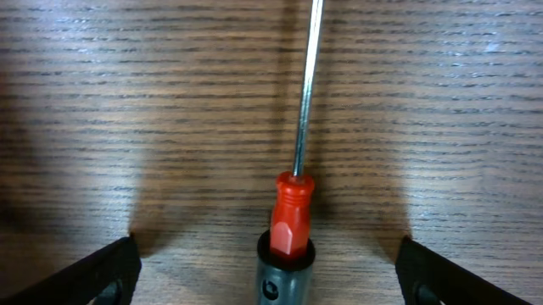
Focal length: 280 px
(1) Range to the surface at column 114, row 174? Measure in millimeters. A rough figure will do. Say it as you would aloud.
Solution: Eighty-three millimetres
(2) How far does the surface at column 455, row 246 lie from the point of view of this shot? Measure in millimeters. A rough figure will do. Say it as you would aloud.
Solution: Ninety-four millimetres
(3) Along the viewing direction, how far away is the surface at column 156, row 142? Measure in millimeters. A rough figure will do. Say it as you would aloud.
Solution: Seventy-nine millimetres
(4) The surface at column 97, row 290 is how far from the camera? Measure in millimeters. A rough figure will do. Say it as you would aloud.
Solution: Seventy-three millimetres
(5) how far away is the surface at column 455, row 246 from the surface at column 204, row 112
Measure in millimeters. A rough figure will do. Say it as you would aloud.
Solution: Ninety-five millimetres
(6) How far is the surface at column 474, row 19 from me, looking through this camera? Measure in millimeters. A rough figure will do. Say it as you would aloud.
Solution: Sixty-three millimetres
